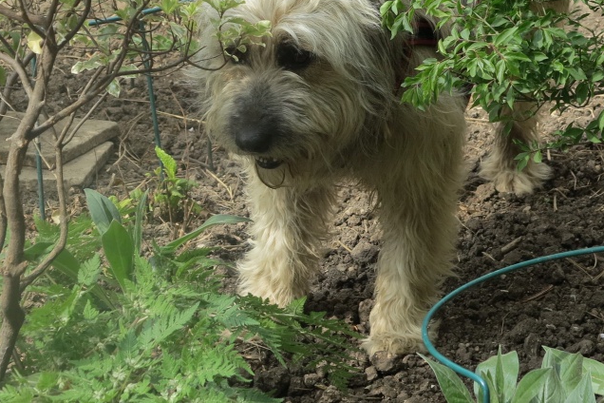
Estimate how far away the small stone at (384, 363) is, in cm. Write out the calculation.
Opposite edges: (371, 361), (400, 361)
Real size ≈ 10.0 cm
Size in pixels = 400 - 371 = 29 px
Focal length ≈ 890 px
Depth = focal length * real size / size in pixels = 890 * 10.0 / 29 = 306.9 cm
